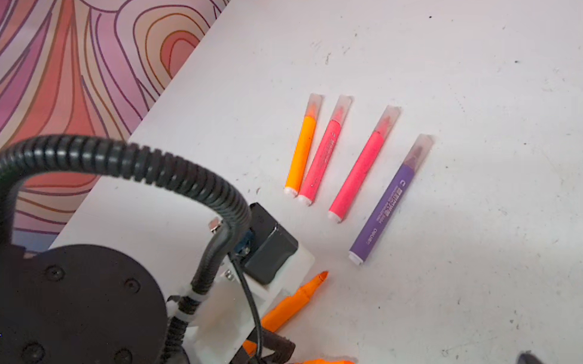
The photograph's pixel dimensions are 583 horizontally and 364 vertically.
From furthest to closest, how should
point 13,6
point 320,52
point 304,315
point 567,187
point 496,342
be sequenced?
point 13,6 → point 320,52 → point 304,315 → point 567,187 → point 496,342

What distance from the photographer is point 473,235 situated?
323 mm

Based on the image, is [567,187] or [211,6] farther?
[211,6]

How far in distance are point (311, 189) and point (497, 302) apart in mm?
206

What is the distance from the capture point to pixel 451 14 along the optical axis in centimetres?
47.5

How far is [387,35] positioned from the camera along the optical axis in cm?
51.2

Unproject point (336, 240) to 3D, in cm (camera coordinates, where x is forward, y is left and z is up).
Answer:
(38.8, -4.5, -5.1)

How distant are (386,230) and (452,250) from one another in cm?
6.3

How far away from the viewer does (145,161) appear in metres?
0.12

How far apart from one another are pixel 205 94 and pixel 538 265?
0.52 metres

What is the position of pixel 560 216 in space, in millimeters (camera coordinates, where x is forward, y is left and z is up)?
(295, -214, -26)

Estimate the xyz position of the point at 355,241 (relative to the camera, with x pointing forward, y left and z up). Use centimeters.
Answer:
(36.7, -6.0, -4.9)

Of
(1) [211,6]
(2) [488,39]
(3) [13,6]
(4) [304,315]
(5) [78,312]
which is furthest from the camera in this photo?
(1) [211,6]

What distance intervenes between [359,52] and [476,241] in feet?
0.97

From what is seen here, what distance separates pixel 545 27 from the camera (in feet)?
1.30

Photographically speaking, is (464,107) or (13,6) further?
(13,6)

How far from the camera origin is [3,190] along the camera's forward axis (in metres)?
0.14

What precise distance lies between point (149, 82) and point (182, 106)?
14.0 cm

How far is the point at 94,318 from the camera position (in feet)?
0.54

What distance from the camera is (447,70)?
431 millimetres

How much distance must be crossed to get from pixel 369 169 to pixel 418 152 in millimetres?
54

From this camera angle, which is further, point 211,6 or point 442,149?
point 211,6

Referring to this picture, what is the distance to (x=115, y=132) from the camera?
2.389 ft
